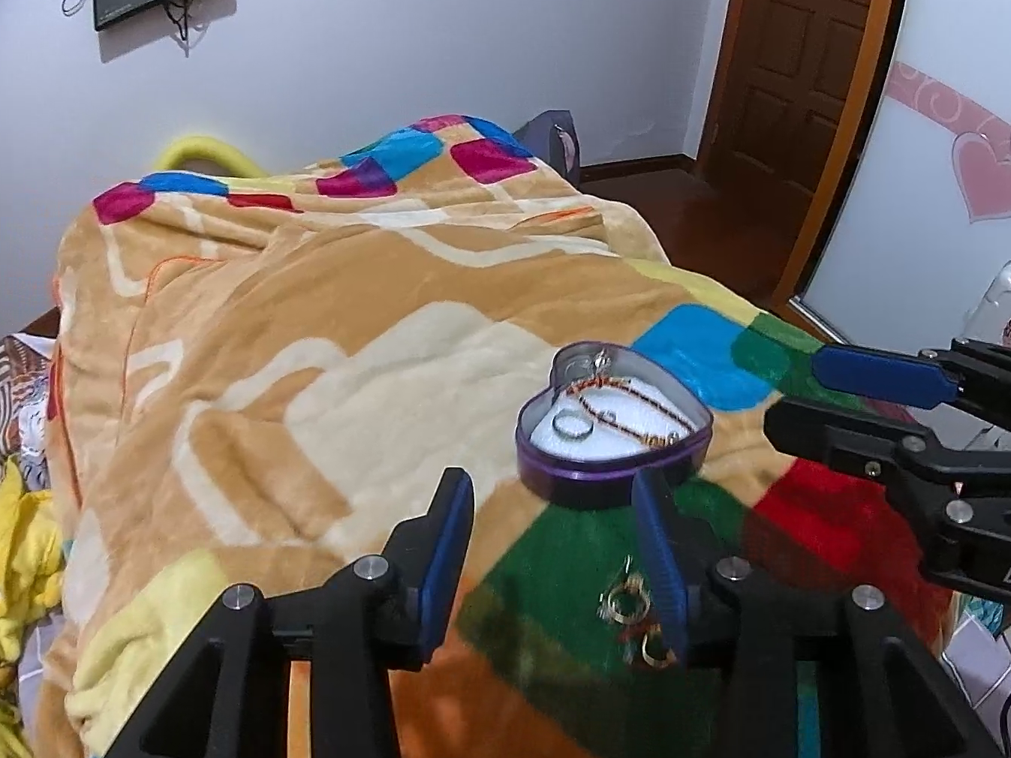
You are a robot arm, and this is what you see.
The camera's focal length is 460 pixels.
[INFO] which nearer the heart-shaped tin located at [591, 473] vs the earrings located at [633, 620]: earrings
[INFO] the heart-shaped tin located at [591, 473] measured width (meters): 0.09
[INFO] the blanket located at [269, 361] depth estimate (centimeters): 27
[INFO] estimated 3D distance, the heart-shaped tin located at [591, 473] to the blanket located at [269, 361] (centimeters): 23
